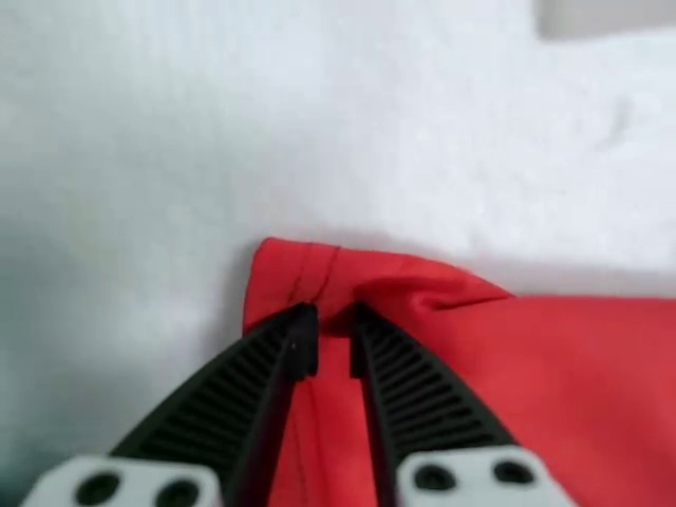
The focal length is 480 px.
Tell me which of the spot at pixel (576, 114) and the red shirt @ (423, 306) sits nearer to the lens.
The spot at pixel (576, 114)
How far is the spot at pixel (252, 52) away from the red shirt @ (423, 306)? Roughly is fine. Write numbers in words.
Eight centimetres
Can you tell if the spot at pixel (189, 157) is more than 20 centimetres away from the camera?
No
what is distance of the spot at pixel (379, 346) to the camera
Roughly is fine. Write numbers in words.
Eleven centimetres
Where along the depth axis is the spot at pixel (179, 83), counting from the camera? Roughly is fine. Write numbers in words.
Eleven centimetres
